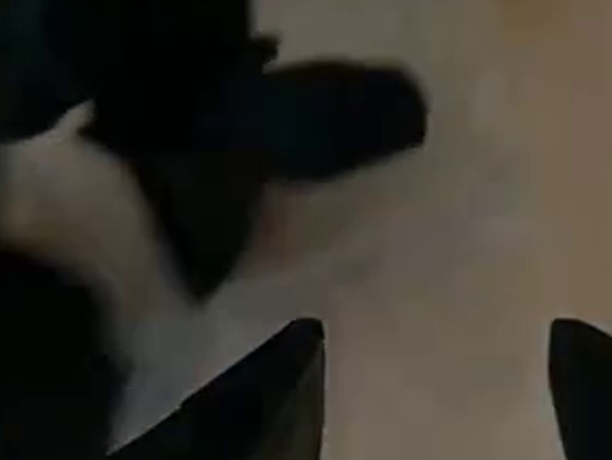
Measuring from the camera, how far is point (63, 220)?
348 mm

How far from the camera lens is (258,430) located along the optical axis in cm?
6.9

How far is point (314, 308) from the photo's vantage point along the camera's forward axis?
0.275 m

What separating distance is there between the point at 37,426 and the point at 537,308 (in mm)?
181

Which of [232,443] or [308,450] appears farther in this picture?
[308,450]

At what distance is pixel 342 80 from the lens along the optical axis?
0.221 m

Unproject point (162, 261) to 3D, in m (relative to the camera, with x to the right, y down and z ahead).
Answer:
(-0.063, 0.014, 0.315)

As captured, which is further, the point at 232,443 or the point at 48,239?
the point at 48,239

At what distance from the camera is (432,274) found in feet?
0.865

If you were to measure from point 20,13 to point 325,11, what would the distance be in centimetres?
17.4

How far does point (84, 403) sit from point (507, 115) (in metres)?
0.207

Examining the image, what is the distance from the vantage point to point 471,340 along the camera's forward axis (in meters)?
0.245

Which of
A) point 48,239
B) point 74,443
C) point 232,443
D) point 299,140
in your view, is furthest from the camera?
point 48,239

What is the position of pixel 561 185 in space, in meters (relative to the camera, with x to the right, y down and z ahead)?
(0.100, -0.017, 0.262)

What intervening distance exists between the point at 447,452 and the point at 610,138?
137 mm

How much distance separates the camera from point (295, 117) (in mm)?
209

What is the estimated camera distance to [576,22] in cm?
29.7

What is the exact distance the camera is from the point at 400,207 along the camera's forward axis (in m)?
0.284

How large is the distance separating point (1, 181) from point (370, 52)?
0.204 metres

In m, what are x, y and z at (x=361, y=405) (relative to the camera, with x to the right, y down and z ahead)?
(0.021, 0.063, 0.249)

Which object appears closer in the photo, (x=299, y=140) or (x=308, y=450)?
(x=308, y=450)

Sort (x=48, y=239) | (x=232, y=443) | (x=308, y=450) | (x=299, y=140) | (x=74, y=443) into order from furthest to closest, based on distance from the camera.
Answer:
(x=48, y=239) > (x=74, y=443) > (x=299, y=140) > (x=308, y=450) > (x=232, y=443)

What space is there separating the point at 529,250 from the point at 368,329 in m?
0.067
